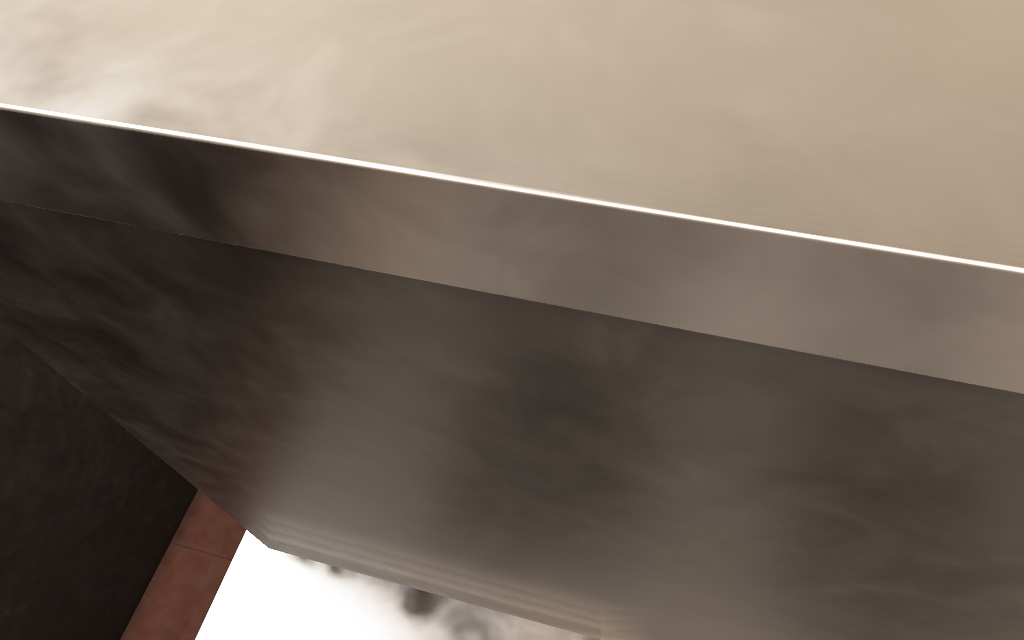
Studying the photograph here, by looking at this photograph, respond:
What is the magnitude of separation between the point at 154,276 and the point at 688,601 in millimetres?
480

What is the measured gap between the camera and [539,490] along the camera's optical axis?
18.35 inches

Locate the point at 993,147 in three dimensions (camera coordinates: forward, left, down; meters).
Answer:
(0.217, -0.147, -0.053)

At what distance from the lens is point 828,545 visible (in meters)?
0.414

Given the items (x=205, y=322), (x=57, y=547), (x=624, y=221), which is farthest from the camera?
(x=57, y=547)

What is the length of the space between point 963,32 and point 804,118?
0.246ft

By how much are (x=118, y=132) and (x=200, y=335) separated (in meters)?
0.175

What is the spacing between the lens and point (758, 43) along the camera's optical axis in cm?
25.0

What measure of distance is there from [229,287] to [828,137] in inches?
10.54

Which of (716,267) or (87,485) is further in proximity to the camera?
(87,485)

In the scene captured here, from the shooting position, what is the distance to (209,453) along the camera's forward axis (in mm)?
606

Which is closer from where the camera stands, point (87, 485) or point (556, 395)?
point (556, 395)

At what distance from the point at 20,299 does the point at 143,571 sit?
1.561 meters

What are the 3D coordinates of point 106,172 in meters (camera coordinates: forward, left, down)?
(0.270, 0.154, -0.056)

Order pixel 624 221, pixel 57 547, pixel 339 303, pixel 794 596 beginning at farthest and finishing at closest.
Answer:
pixel 57 547, pixel 794 596, pixel 339 303, pixel 624 221

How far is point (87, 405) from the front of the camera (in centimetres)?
144.7

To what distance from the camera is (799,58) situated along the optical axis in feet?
0.803

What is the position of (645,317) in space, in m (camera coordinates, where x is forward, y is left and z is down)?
(0.256, -0.048, -0.001)

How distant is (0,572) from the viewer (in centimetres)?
131.6

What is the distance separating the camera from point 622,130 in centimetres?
23.0

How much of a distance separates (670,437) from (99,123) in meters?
0.276

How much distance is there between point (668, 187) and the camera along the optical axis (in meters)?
0.215

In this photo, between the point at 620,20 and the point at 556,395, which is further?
the point at 556,395
